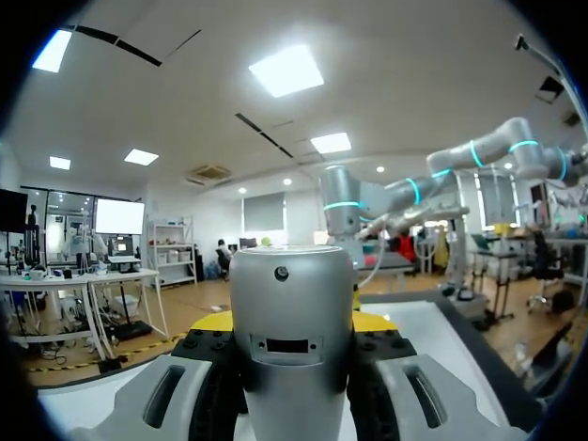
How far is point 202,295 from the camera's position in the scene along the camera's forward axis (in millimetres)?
3323

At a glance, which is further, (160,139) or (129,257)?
(160,139)

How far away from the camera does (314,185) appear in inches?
206.06

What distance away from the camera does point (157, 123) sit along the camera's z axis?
202.8 centimetres

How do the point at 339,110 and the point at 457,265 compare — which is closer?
the point at 457,265

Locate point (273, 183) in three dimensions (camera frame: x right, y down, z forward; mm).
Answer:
(-516, -938, 5024)

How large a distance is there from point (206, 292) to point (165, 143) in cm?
290.6

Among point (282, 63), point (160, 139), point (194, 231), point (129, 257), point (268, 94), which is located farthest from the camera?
point (194, 231)

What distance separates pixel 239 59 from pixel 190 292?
3964mm

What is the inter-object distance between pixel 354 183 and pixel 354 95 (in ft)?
6.930

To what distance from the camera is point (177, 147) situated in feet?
9.207

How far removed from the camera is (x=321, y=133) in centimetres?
298.0

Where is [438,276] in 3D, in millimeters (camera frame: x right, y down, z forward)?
(2963, 1138, 3191)

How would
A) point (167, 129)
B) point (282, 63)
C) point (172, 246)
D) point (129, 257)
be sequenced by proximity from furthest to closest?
point (172, 246) > point (167, 129) > point (129, 257) > point (282, 63)

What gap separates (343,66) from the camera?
1517 millimetres

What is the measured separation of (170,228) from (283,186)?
319.3cm

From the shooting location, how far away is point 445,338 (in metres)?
0.282

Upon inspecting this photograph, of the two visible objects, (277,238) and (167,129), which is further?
(277,238)

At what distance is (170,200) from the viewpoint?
14.519 ft

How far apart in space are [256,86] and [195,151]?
1868mm

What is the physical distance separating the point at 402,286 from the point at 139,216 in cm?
268.6

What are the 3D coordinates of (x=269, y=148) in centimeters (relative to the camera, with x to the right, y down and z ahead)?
(-44.6, -129.4, 337.9)

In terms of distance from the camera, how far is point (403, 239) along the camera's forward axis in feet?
12.665
